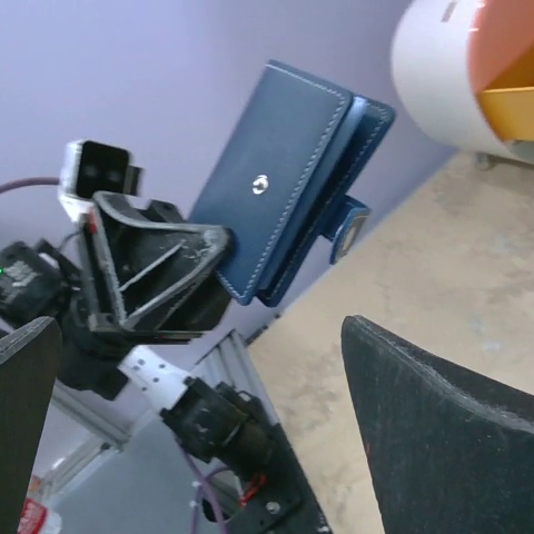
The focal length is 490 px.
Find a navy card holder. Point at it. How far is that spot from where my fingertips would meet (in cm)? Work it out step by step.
Where the fingertips would meet: pixel (199, 324), depth ≈ 15.0 cm
Navy card holder: pixel (312, 128), depth ≈ 20.2 cm
Forward = object depth − fingertip depth = 20.2 − 15.0 = 5.2 cm
Right of the fingertips ≈ 4.6 cm
Down from the fingertips ≈ -7.6 cm
Total distance = √(forward² + right² + down²) = √(5.2² + 4.6² + (-7.6)²) = 10.3 cm
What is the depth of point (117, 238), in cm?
29.3
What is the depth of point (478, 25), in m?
0.481
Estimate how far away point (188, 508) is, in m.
0.666
